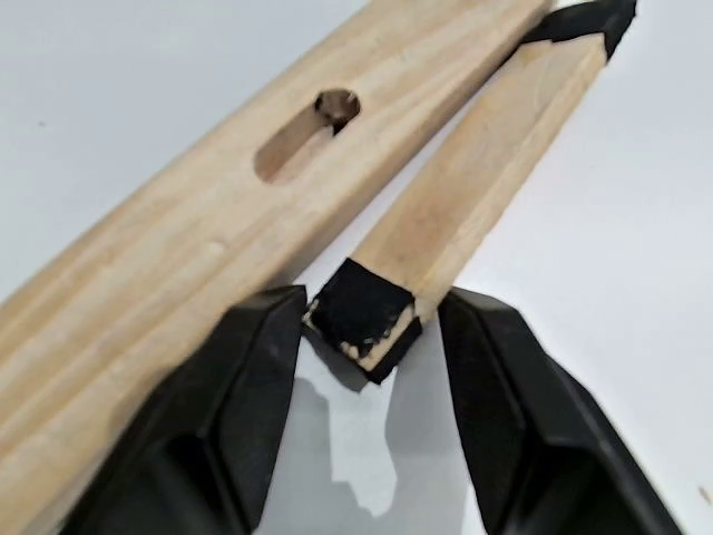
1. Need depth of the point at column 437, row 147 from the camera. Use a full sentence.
The distance between the lens and the point at column 437, row 147 is 4.7 inches.
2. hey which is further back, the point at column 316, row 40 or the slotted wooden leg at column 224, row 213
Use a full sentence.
Between the point at column 316, row 40 and the slotted wooden leg at column 224, row 213, the one lying at greater depth is the point at column 316, row 40.
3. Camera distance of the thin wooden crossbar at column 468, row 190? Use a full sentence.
Along the camera's viewing axis, the thin wooden crossbar at column 468, row 190 is 3.9 inches out.
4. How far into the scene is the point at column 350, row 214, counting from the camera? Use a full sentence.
From the lens, the point at column 350, row 214 is about 4.2 inches away.
